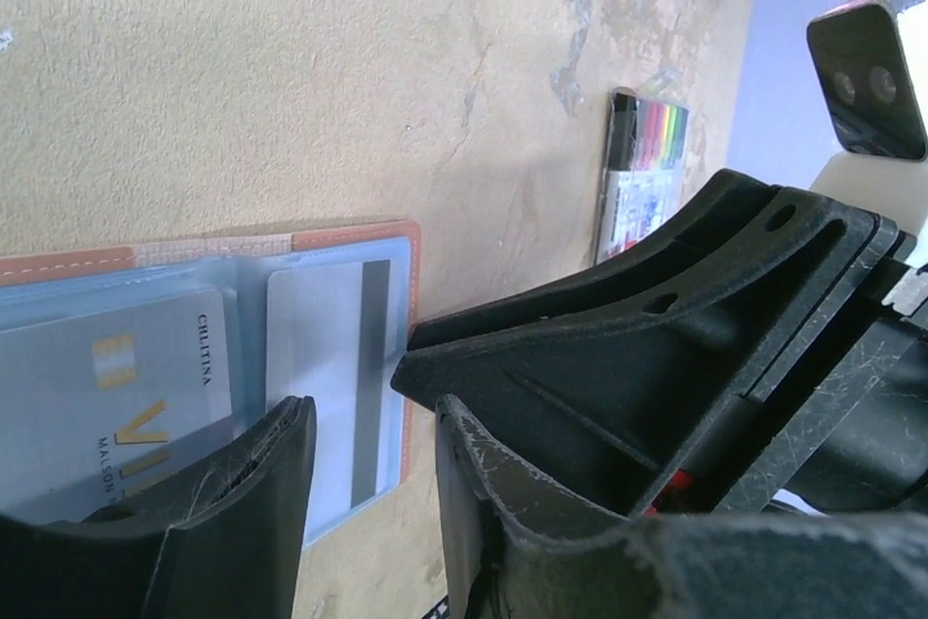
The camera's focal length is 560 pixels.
The separation between the fingertips and the whitish VIP card at (99, 390) measures 0.065 m.
